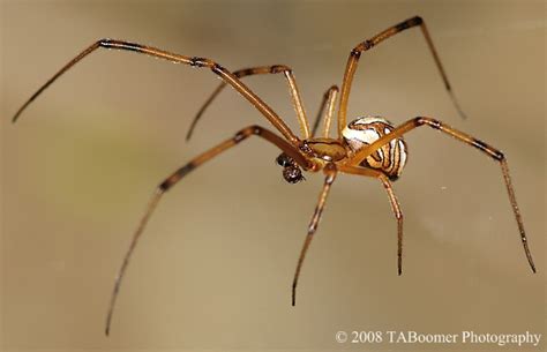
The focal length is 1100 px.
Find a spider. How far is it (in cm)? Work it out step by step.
Pixel: (308, 150)
Edge pixels: (13, 118), (502, 155)
Size in the image = √((502 - 13)² + (155 - 118)²) = 490 px
Actual size ≈ 2.4 cm
Depth = focal length · actual size / size in the image = 1100 · 2.4 / 490 = 5.4 cm
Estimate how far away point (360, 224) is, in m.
0.062
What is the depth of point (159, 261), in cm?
6.3
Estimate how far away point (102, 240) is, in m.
0.064
